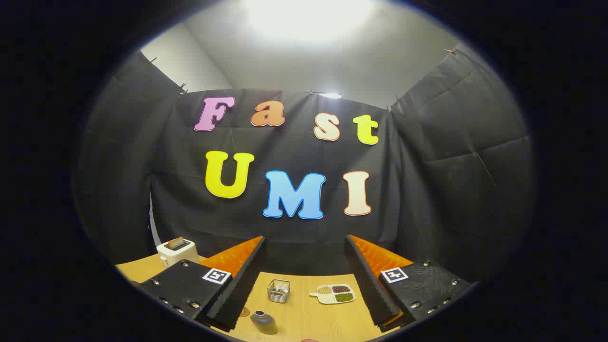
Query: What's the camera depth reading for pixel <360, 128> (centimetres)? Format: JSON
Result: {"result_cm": 92.4}
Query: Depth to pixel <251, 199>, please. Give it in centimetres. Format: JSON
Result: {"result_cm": 75.6}
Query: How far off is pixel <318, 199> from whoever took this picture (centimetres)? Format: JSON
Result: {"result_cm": 79.5}
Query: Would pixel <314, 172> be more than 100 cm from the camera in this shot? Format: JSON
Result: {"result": false}
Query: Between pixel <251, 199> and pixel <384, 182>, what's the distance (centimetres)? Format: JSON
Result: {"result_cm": 75.1}
